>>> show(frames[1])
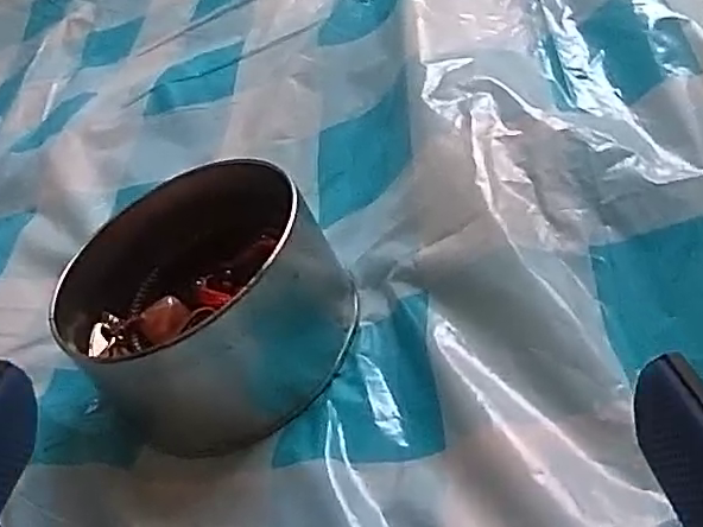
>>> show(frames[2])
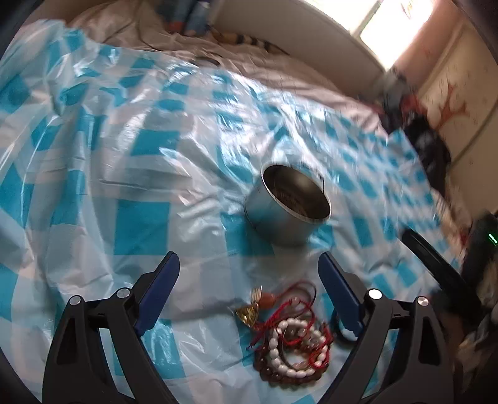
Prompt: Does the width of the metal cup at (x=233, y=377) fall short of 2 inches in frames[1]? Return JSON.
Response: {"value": false}

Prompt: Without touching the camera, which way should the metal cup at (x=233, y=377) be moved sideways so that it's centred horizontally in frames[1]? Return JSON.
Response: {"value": "right"}

